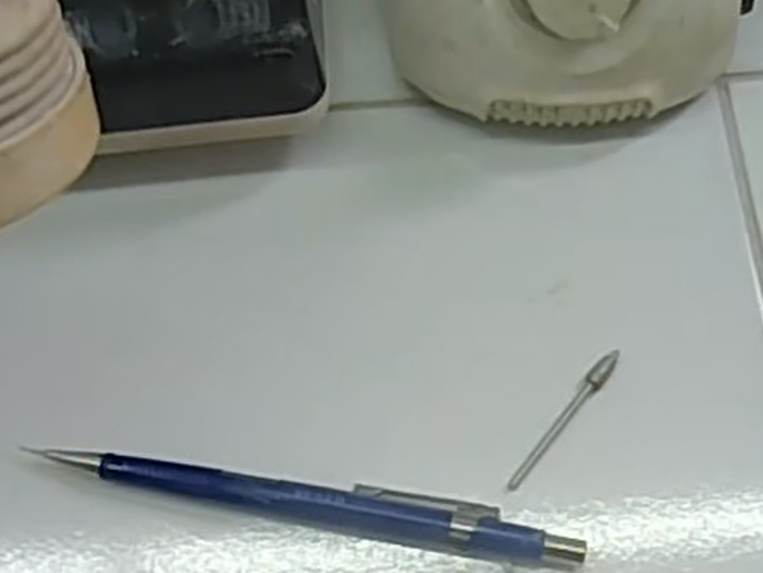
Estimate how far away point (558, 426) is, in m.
0.263
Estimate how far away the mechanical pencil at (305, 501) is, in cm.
25.5
